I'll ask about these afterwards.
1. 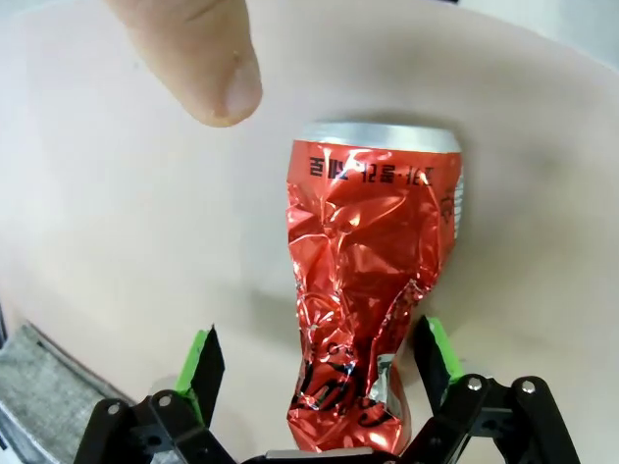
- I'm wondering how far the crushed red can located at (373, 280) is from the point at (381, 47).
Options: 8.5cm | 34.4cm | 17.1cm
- 8.5cm
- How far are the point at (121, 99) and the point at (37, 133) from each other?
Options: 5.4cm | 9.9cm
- 9.9cm
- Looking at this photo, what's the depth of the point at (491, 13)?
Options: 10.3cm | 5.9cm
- 10.3cm
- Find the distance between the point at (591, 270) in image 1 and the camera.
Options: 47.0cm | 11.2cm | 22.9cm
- 11.2cm
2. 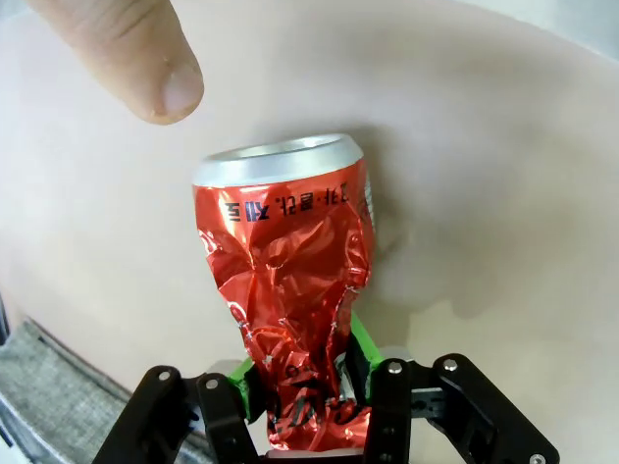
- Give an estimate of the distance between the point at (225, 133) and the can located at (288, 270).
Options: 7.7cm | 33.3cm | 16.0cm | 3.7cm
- 7.7cm
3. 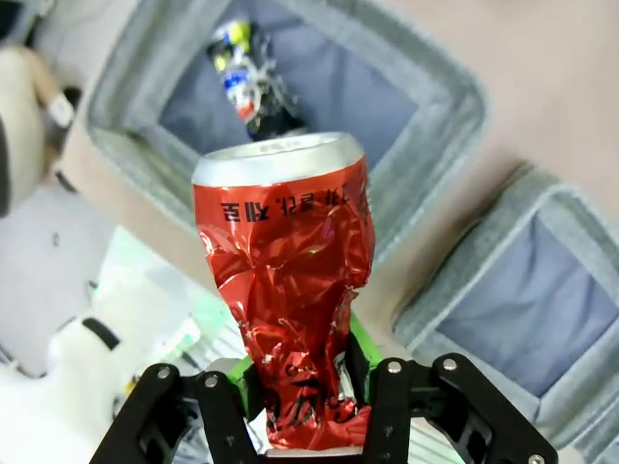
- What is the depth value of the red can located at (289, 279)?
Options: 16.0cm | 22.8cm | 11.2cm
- 11.2cm
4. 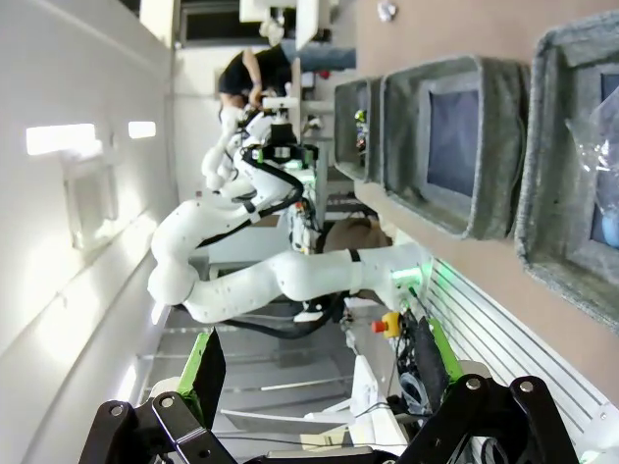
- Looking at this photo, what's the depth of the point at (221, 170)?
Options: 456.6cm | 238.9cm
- 238.9cm
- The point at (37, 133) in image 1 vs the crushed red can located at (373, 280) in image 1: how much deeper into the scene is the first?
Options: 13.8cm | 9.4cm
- 9.4cm
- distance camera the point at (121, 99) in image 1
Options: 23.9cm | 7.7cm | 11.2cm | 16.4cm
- 16.4cm
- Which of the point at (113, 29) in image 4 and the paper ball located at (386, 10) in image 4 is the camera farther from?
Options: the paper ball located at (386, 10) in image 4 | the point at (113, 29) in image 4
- the point at (113, 29) in image 4
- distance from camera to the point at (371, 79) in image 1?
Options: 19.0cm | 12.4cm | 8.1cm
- 12.4cm
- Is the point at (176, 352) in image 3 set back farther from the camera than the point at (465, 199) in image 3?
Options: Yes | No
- Yes
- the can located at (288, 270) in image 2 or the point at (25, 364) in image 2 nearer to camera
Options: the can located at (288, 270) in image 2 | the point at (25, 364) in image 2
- the can located at (288, 270) in image 2
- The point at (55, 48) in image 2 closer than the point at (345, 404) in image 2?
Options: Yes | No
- No
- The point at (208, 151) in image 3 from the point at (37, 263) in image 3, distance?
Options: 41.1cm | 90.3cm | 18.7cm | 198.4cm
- 198.4cm
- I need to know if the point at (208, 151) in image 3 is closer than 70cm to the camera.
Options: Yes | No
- Yes
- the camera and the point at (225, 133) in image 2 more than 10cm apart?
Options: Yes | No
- Yes
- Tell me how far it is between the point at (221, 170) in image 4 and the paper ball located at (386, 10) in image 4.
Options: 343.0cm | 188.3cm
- 188.3cm
